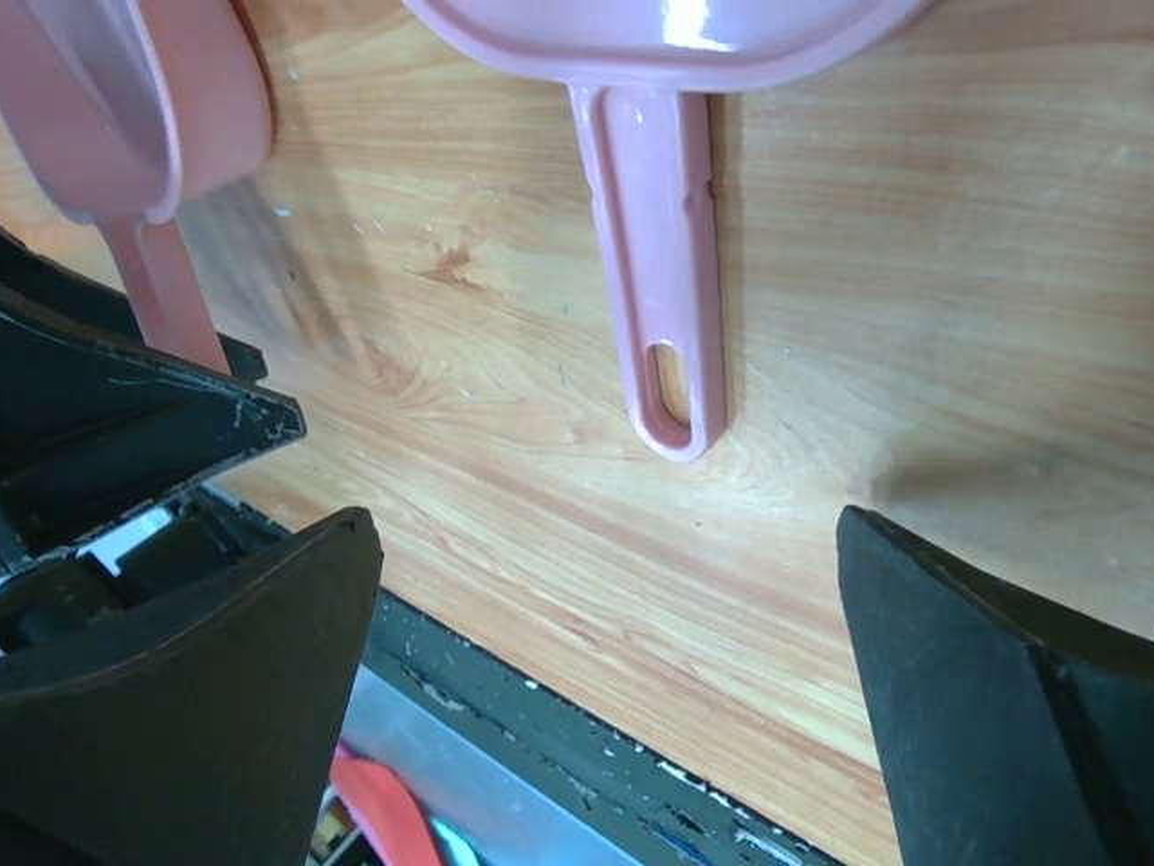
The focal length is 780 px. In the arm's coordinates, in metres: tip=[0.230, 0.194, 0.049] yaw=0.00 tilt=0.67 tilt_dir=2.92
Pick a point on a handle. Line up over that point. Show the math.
Handle: pixel (646, 143)
Going straight down, the gripper lands at: (670, 433)
Gap right in the picture ≈ -0.009 m
Gap up in the picture ≈ 0.062 m
Picture right, in the arm's axes = (cos(yaw), sin(yaw)) = (cos(0.00), sin(0.00)) = (1.000, 0.000)
Picture up, in the arm's axes = (-sin(yaw), cos(yaw)) = (0.000, 1.000)
Move = gap right × picture right + gap up × picture up = -0.009 × (1.000, 0.000) + 0.062 × (0.000, 1.000) = (-0.009, 0.062) m
New position = tip + move = (0.230, 0.194) + (-0.009, 0.062) = (0.221, 0.256) m
Length of the move = √((-0.009)² + 0.062²) = 0.063 m
Already lined up (within 0.02 m)? 0.063 ≥ 0.02, so no
